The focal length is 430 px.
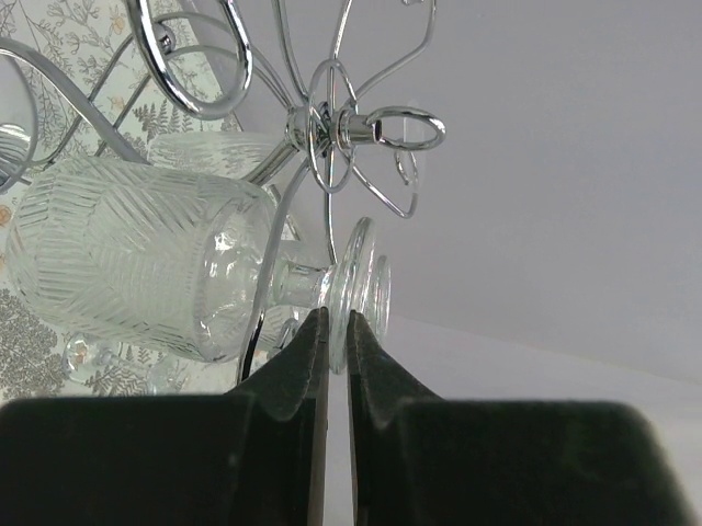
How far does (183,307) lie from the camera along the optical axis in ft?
0.472

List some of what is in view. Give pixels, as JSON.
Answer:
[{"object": "wine glass rack", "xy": [318, 123]}]

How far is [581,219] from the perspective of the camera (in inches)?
23.98

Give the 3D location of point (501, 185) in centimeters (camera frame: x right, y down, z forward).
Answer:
(22.6, -11.5, 60.9)

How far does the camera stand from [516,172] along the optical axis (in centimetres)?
57.9

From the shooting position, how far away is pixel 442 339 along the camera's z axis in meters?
1.022

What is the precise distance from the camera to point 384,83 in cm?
53.1

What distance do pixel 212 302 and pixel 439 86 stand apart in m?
0.456

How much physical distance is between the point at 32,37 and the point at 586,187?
0.623m

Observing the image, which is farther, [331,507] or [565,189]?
[331,507]

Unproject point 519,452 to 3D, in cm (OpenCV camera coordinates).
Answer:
(1.3, 1.3, 3.1)

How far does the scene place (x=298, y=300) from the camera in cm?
15.7

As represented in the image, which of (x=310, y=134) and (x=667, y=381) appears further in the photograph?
(x=667, y=381)

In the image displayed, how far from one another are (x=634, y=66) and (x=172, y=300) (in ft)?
1.598

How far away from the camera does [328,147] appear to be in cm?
19.0

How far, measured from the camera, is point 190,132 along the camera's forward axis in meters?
0.549

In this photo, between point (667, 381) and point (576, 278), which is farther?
point (667, 381)

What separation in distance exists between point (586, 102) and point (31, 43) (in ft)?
1.774
